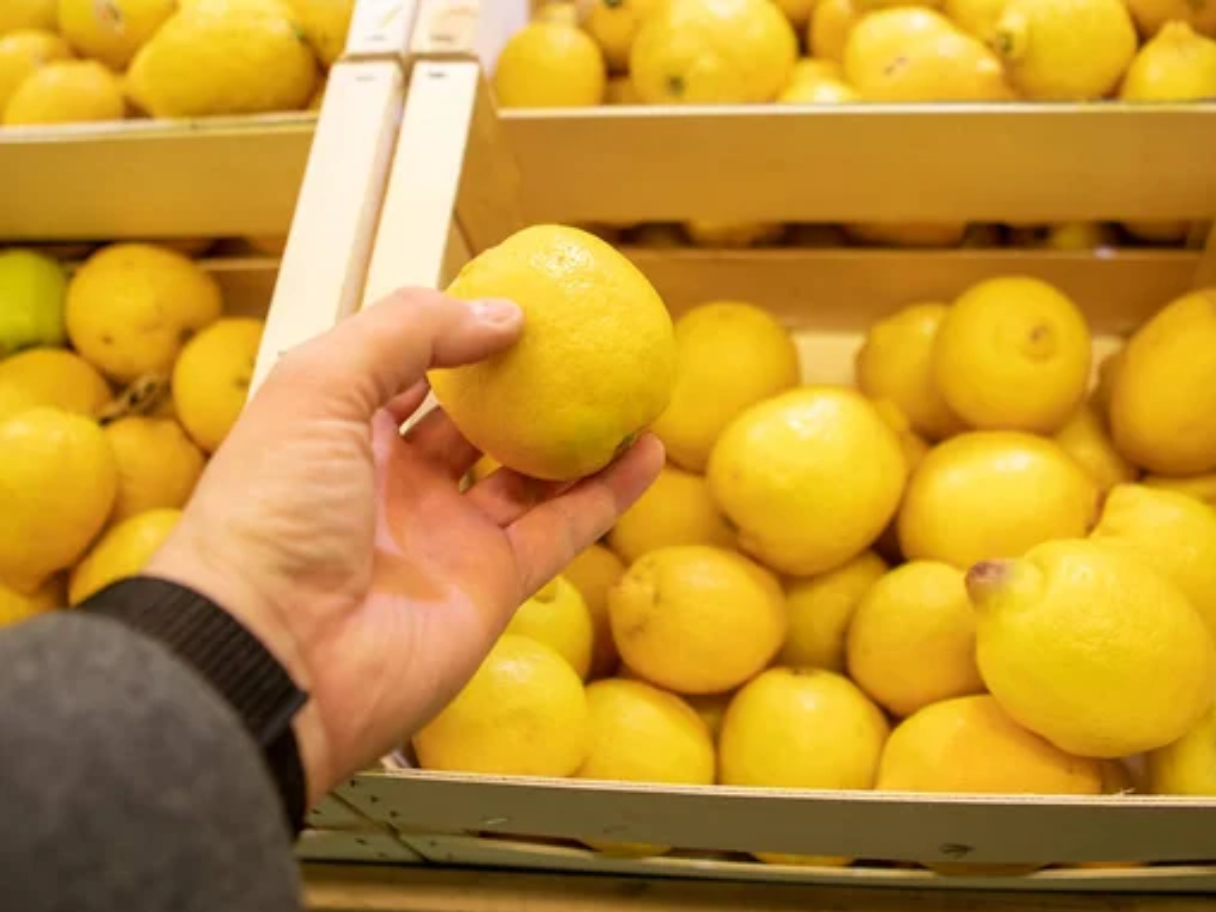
- Tell me the distance between the yellow lemon located at [563, 355] and the sweater cuff located at [219, 669].
- 5.0 inches
- Estimate how far from the lens the yellow lemon located at [563, 355] is.
- 17.4 inches
- How far off is the spot at pixel [341, 451] from whoever took this picture?
- 17.5 inches
